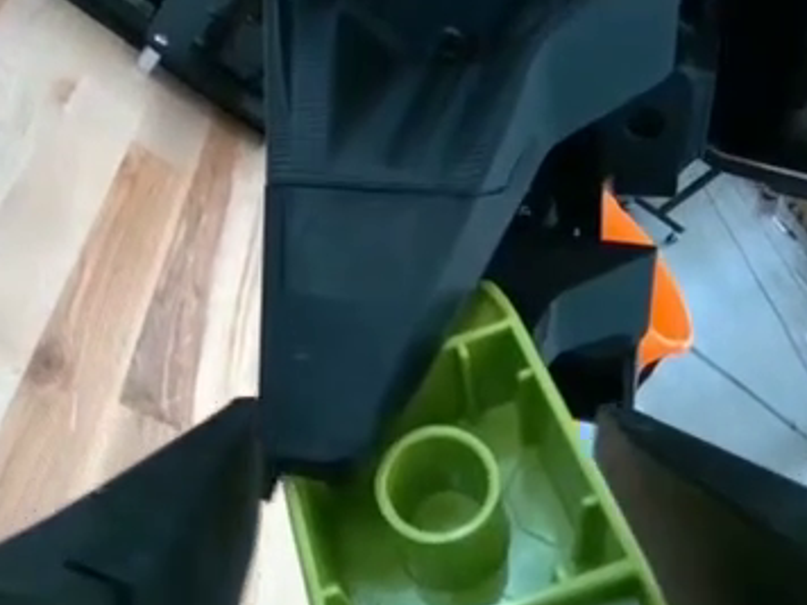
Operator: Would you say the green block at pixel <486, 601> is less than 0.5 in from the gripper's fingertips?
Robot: no
